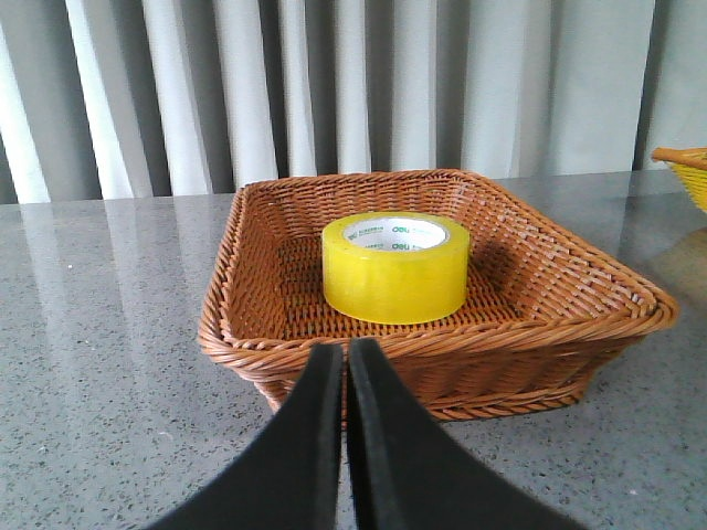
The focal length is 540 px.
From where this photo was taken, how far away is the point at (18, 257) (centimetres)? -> 55.2 cm
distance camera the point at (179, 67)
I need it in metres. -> 0.696 m
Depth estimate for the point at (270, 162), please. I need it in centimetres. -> 77.5 cm
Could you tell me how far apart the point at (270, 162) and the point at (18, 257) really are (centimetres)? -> 33.8 cm
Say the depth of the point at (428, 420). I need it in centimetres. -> 8.1 cm
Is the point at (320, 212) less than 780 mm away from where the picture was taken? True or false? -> true
